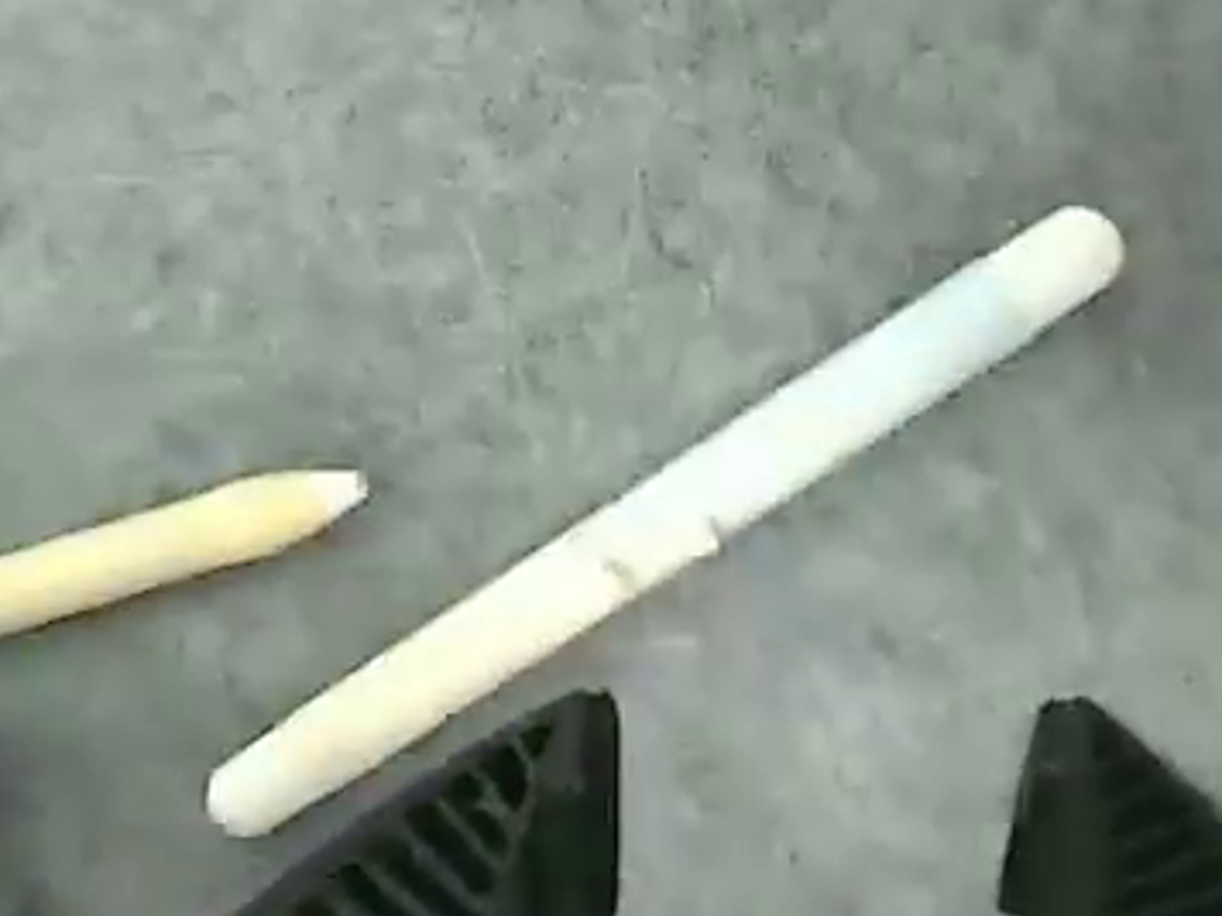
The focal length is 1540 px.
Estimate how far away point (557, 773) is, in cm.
12.1
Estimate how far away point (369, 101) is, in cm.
22.7
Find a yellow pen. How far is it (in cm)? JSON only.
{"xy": [5, 591], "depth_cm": 22.8}
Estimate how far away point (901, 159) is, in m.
0.207
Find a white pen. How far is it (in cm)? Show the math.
Pixel: (671, 519)
Edges: (213, 821), (1115, 226)
Size in pixels = sqrt((1115 - 213)^2 + (821 - 226)^2) = 1081 px
Actual size: about 14.6 cm
Depth = focal length * actual size / size in pixels = 1540 * 14.6 / 1081 = 20.8 cm
